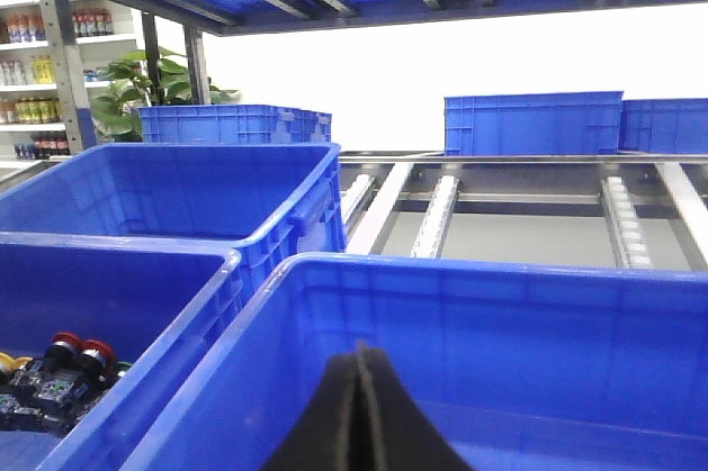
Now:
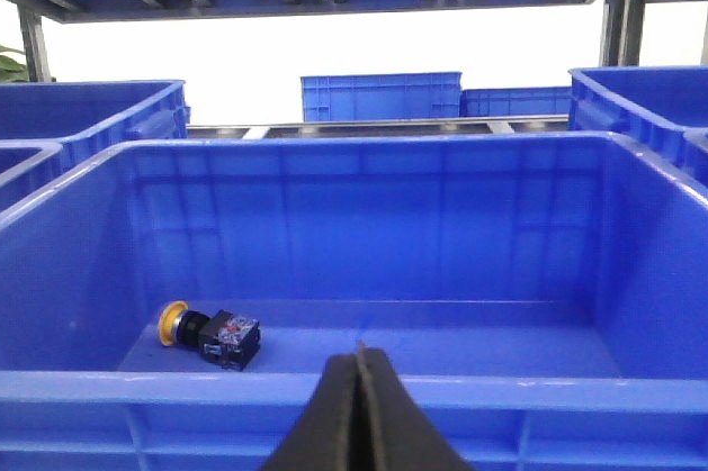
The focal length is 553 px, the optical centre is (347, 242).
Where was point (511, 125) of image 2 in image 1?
[685, 168]
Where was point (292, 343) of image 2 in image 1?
hidden
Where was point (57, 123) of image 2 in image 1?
[226, 183]
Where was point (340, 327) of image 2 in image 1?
[494, 448]
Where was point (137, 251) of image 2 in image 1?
[302, 353]
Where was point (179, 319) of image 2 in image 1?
hidden
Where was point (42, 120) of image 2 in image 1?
[212, 177]
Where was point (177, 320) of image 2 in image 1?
hidden
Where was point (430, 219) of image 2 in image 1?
[599, 349]
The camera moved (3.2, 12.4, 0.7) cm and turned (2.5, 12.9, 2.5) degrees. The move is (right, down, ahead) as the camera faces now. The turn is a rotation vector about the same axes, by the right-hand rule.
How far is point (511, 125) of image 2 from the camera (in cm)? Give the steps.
Match in image 1: (685, 168)
Lens distortion: small
With the camera's turn undone = (685, 168) rotated by (-2.5, -12.9, -2.5) degrees = (529, 188)
Parallax in y = 188 - 125 = 63 px
Pixels from centre = 188 - 242 = -54 px
Depth = (focal length × move down - pixels from centre × move ahead) / parallax = (553 × 12.4 - (-54) × 0.7) / 63 = (6857.2 - (-37.8)) / 63 = 6895 / 63 = 109.4 cm
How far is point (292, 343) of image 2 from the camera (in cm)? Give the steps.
Match in image 1: hidden, so can't triangulate
Estimated depth ≈ 47.8 cm
